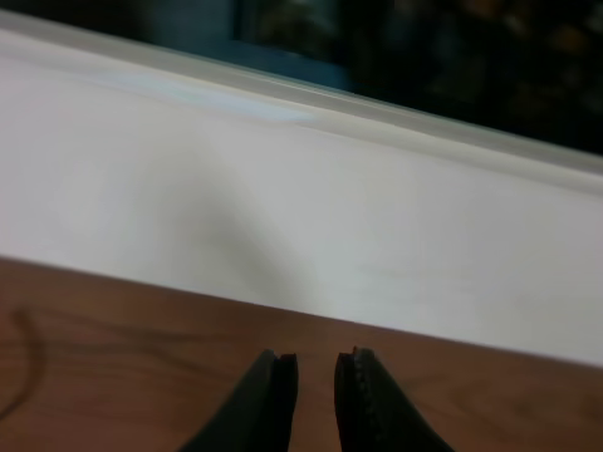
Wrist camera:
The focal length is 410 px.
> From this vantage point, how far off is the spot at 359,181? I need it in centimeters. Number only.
49.3
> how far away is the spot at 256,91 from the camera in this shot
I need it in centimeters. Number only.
45.2
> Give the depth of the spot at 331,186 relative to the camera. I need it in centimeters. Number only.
50.3
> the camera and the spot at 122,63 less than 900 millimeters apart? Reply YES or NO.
YES
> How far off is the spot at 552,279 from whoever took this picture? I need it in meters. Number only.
0.575
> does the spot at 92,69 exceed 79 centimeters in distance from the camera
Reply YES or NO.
NO
